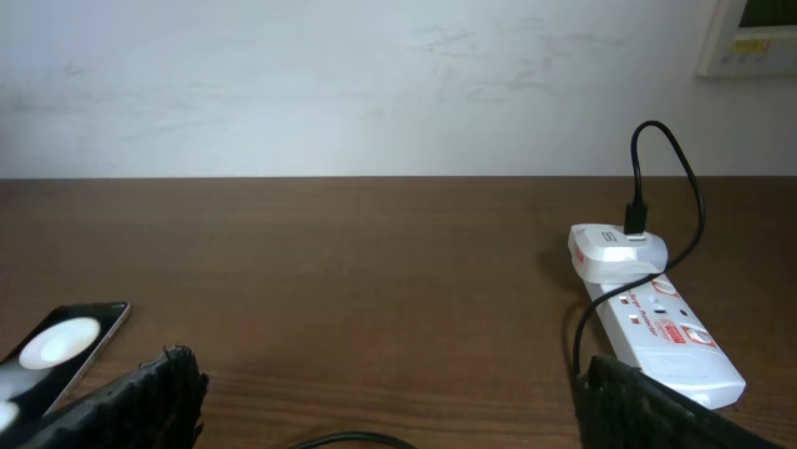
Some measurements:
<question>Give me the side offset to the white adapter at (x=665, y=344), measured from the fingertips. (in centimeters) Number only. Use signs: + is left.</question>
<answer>-19</answer>
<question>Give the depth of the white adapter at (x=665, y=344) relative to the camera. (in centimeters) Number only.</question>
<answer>28</answer>
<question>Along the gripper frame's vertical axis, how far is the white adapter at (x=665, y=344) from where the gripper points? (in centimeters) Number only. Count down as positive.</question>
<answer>12</answer>
